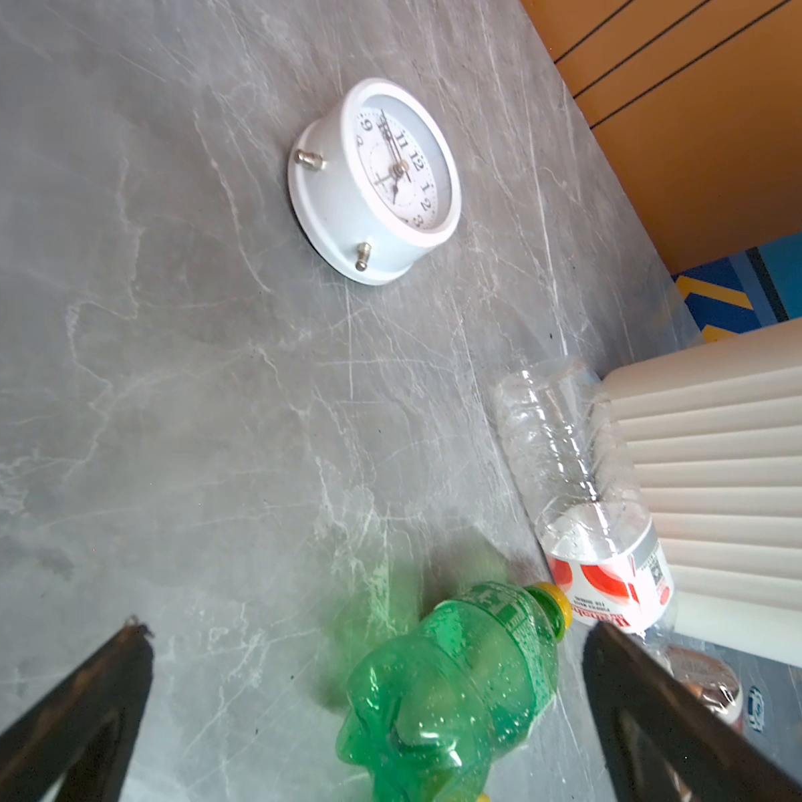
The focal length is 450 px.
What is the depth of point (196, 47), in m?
0.216
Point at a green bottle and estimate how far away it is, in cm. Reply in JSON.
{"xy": [450, 692], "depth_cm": 17.2}
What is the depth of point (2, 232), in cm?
16.1
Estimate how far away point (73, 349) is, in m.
0.169
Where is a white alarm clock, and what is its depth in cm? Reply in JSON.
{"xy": [374, 190], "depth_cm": 20.2}
